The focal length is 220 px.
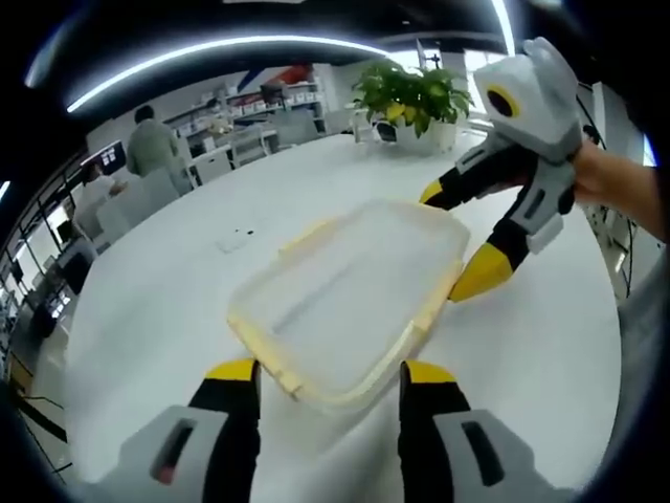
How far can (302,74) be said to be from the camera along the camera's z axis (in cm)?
487.6

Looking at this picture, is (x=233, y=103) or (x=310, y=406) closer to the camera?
(x=310, y=406)

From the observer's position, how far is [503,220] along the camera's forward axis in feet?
0.368

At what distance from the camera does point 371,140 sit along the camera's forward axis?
82.2cm

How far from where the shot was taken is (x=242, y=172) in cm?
74.1

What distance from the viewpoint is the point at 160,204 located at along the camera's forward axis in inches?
33.74

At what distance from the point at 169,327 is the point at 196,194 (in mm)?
621

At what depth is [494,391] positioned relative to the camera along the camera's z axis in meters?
0.112

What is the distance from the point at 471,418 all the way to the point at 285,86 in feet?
15.805

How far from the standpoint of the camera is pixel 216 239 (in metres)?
0.356

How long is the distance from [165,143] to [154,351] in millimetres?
2341

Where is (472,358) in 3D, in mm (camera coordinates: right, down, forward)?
(116, 81, 140)

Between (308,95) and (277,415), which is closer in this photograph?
(277,415)

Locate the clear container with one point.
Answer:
(351, 299)

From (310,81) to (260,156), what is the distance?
15.686 ft

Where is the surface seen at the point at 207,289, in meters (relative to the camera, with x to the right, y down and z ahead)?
(-0.160, 0.039, 0.254)

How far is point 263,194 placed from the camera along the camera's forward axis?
0.487m

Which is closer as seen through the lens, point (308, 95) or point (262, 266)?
point (262, 266)
